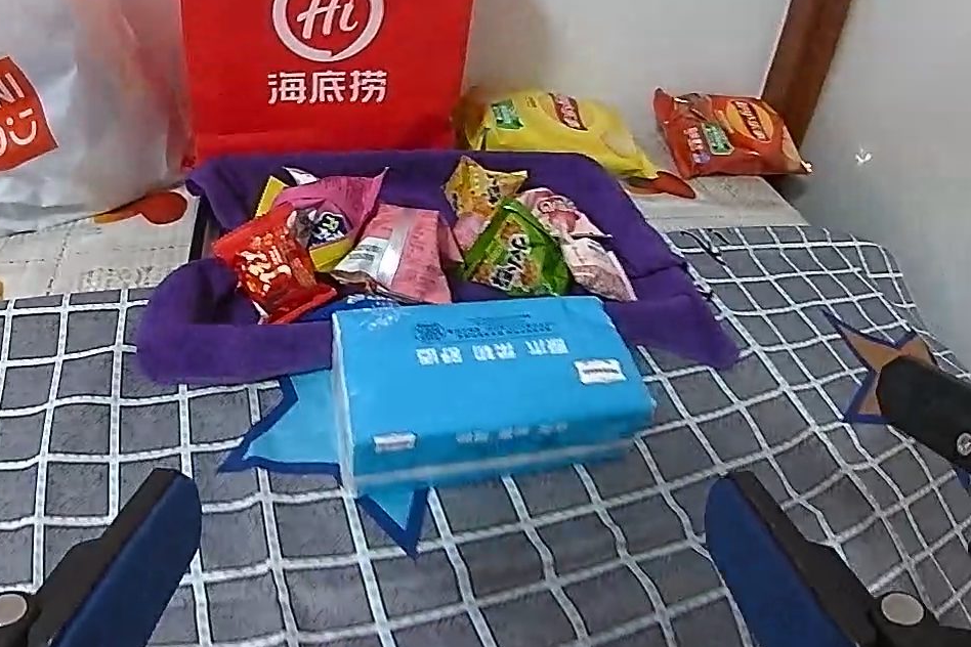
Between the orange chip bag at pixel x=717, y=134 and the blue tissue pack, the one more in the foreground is the blue tissue pack.
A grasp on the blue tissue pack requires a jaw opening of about 0.092 meters.
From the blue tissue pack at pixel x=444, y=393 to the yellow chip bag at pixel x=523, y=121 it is 0.353 meters.
